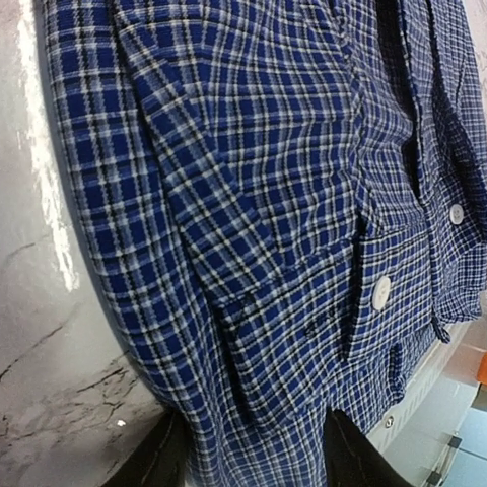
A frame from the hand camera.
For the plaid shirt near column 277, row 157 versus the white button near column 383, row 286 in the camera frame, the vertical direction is up.
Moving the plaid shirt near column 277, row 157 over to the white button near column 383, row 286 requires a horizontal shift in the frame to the right.
